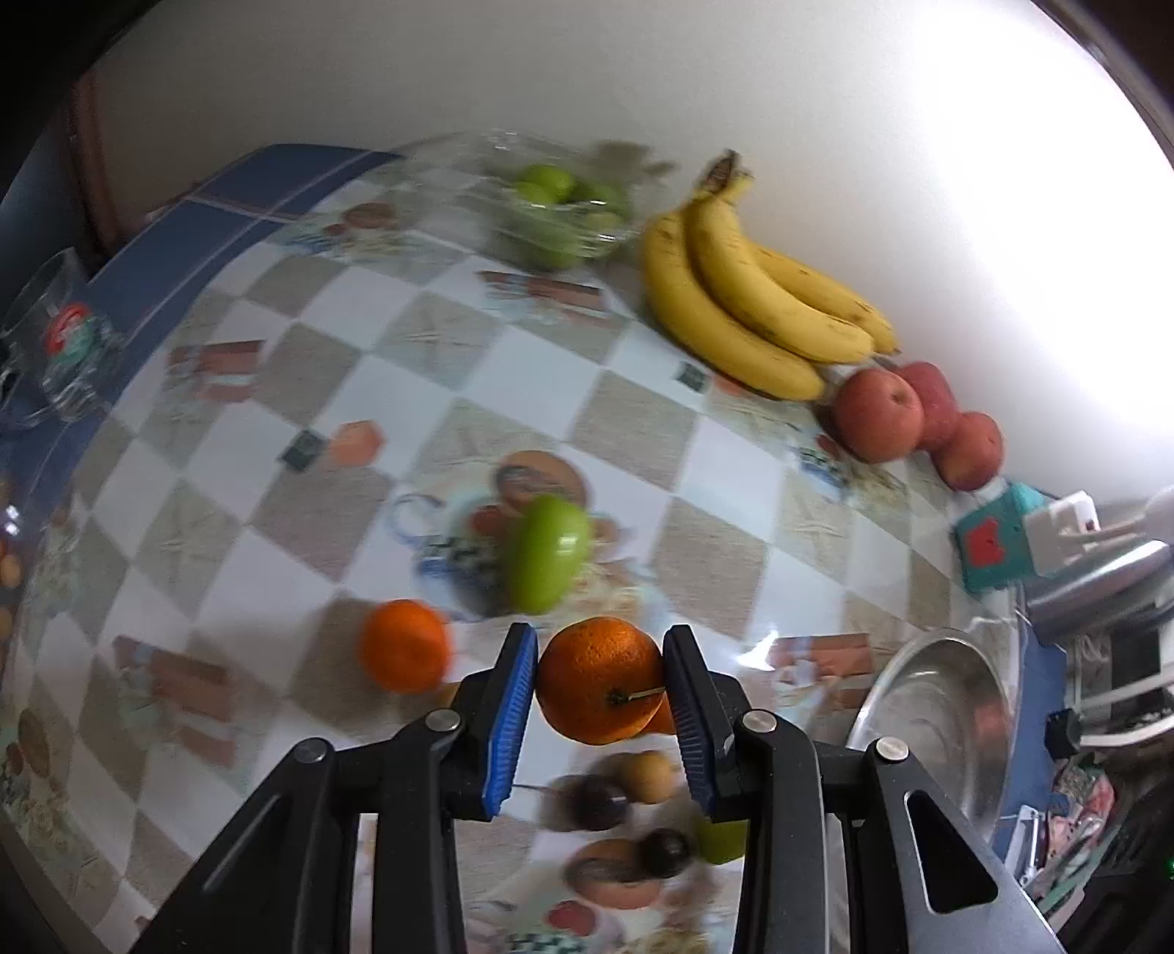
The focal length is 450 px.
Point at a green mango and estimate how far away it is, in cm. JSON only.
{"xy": [548, 548], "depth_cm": 18.9}
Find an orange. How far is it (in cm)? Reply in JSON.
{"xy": [601, 660], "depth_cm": 10.8}
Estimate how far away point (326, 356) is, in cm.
22.7
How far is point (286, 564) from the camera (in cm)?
18.4
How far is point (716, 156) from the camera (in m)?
0.280
